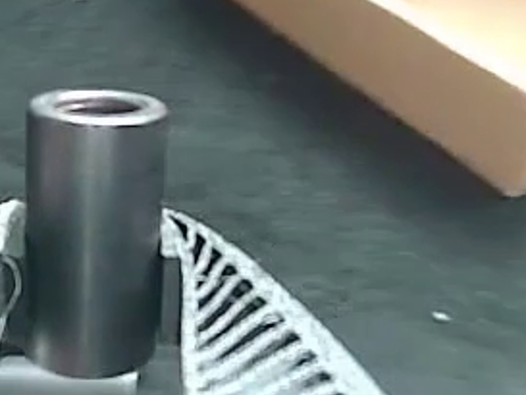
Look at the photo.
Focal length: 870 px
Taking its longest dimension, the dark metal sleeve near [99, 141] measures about 1.6 inches.
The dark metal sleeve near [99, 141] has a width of 0.7 inches.
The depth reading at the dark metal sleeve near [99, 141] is 4.6 inches.
